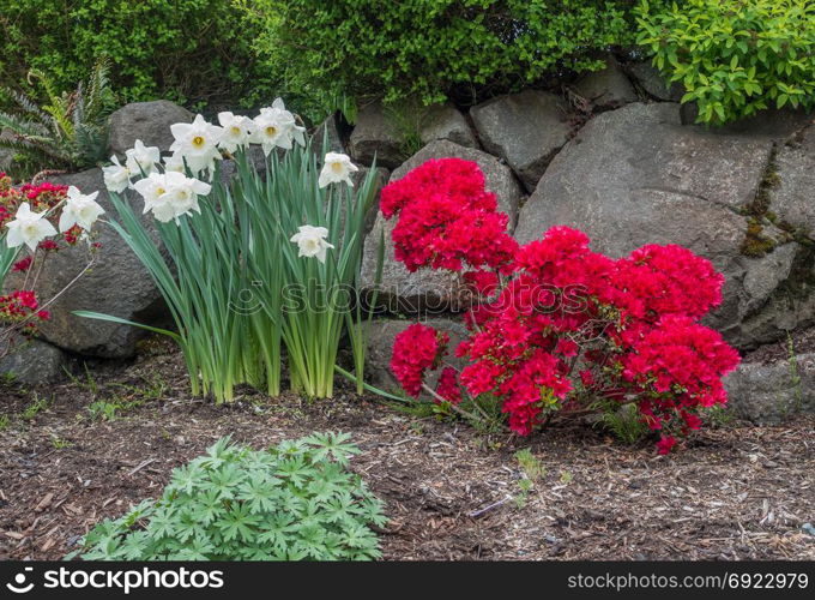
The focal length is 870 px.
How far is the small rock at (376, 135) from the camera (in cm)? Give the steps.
Opposite edges: (378, 103), (378, 164)
Actual size ≈ 33.7 cm
Size in the image = 164 − 103 = 61 px
Depth = focal length × actual size ÷ size in the image = 870 × 33.7 ÷ 61 = 480.6 cm
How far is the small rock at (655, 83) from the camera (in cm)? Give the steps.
Opposite edges: (632, 63), (679, 102)
Actual size ≈ 31.6 cm
Size in the image = √((679 − 632)² + (102 − 63)²) = 61 px
Depth = focal length × actual size ÷ size in the image = 870 × 31.6 ÷ 61 = 450.7 cm
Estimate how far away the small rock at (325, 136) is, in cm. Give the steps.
Opposite edges: (330, 115), (343, 152)
Actual size ≈ 21.9 cm
Size in the image = √((343 − 330)² + (152 − 115)²) = 39 px
Depth = focal length × actual size ÷ size in the image = 870 × 21.9 ÷ 39 = 488.5 cm
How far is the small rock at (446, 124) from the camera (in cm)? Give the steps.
Opposite edges: (420, 138), (477, 138)
Actual size ≈ 30.4 cm
Size in the image = 477 − 420 = 57 px
Depth = focal length × actual size ÷ size in the image = 870 × 30.4 ÷ 57 = 464.0 cm
